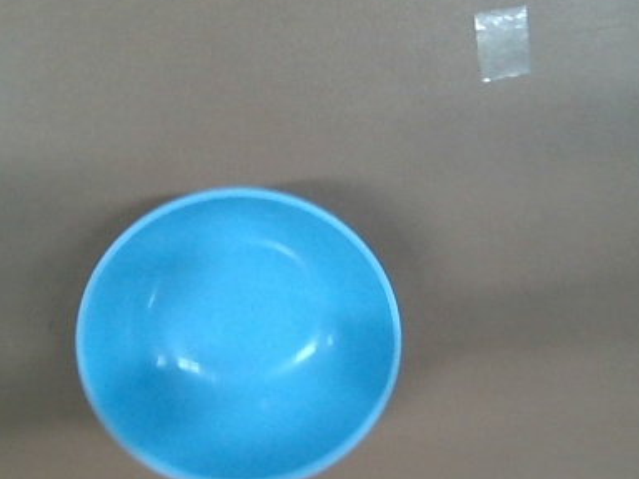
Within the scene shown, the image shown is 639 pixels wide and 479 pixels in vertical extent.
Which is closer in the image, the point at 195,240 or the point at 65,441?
the point at 195,240

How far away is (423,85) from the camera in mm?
311

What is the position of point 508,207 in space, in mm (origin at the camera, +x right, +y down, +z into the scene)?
(94, -15, 327)

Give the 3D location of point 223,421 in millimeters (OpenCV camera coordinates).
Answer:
(-47, 89, 306)

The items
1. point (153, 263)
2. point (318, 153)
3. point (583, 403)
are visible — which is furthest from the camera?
point (583, 403)

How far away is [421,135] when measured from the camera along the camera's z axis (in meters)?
0.316

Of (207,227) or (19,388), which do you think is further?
(19,388)

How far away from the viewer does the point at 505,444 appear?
0.353m

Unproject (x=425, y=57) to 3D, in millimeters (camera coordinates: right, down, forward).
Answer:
(48, -83, 309)

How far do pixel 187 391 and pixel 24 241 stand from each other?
10.6 centimetres

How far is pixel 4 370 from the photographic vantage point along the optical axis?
1.036 feet

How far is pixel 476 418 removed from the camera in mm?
348

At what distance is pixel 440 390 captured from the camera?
0.343 meters

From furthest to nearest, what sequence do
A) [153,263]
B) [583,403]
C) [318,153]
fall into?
[583,403], [318,153], [153,263]

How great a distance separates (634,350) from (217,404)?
0.740 ft

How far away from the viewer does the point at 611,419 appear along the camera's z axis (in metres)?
0.356

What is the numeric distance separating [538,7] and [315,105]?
111 mm

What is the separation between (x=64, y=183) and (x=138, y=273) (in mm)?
63

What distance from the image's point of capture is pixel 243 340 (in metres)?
0.316

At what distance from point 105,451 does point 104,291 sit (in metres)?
0.116

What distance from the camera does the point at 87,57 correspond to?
29.3cm

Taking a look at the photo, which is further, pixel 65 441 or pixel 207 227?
pixel 65 441

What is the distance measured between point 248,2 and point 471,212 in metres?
0.144
